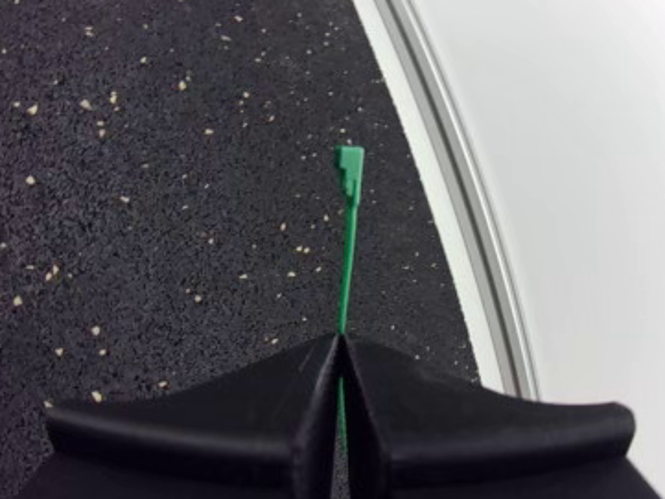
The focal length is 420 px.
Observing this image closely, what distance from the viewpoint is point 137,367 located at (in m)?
0.19

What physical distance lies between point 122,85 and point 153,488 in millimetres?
236

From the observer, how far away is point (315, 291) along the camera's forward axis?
29.1 cm

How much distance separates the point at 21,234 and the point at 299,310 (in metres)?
0.18

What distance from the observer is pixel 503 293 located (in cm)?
48.9

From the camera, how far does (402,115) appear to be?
1.497ft

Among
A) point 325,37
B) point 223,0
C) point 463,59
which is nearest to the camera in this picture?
point 223,0

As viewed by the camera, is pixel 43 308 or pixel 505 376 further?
pixel 505 376

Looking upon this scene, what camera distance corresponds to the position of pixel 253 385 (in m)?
0.06

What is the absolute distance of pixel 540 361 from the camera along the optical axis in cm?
51.5

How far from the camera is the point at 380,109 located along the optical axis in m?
0.41

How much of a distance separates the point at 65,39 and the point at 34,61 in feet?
0.08

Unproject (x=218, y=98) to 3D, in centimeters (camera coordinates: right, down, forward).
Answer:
(-7.8, -10.1, 26.3)

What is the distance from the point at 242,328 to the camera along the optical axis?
0.24 meters

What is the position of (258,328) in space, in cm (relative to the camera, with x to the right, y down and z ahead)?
(-4.5, 4.8, 25.0)

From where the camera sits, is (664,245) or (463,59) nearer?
(664,245)

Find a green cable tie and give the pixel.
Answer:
(347, 262)

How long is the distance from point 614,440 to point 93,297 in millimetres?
209
